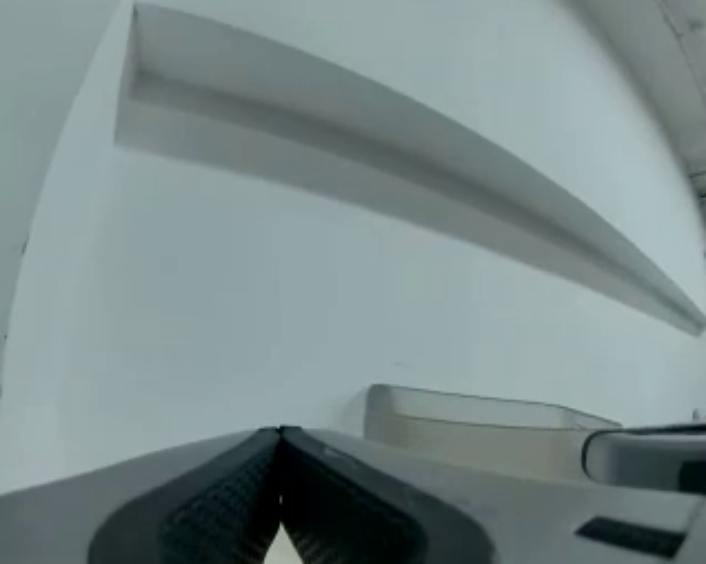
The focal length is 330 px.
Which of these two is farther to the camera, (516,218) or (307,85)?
(516,218)

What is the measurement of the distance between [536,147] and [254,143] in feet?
2.113

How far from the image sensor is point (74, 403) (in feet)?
1.151

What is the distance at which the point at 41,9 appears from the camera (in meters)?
0.211

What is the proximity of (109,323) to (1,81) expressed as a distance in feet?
1.117

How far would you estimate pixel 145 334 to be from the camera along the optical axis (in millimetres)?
418

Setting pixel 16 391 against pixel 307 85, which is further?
pixel 307 85

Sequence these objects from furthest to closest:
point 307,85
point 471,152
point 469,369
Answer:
point 469,369, point 471,152, point 307,85

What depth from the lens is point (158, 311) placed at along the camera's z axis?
43.1cm

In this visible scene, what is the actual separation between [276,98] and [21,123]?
41.8 centimetres

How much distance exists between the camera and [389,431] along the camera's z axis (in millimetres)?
391

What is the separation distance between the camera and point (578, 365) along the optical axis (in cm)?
107.8

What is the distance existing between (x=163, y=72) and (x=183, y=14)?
140 millimetres

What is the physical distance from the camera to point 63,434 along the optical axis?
1.100 ft

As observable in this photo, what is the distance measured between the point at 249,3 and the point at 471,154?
0.516 m

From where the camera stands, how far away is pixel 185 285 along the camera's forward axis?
1.495 ft

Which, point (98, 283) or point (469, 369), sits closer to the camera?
point (98, 283)

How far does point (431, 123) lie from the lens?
59.8 centimetres

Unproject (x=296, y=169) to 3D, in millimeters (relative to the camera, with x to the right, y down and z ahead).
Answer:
(-96, -202, 577)

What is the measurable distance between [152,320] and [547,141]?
0.957 metres

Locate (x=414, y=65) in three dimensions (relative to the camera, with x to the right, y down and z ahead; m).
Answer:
(0.125, -0.386, 0.553)

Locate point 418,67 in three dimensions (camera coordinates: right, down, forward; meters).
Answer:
(0.134, -0.384, 0.558)

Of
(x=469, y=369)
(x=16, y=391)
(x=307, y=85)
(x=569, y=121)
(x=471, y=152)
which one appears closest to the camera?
(x=16, y=391)
